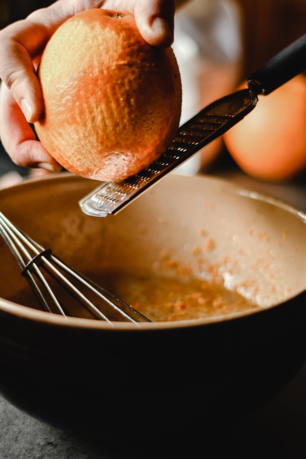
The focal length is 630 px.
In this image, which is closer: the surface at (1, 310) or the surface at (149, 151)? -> surface at (1, 310)
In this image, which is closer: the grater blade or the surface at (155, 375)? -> surface at (155, 375)
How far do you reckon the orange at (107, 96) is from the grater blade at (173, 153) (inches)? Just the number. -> 2.6
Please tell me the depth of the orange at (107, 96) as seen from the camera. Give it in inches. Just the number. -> 12.9
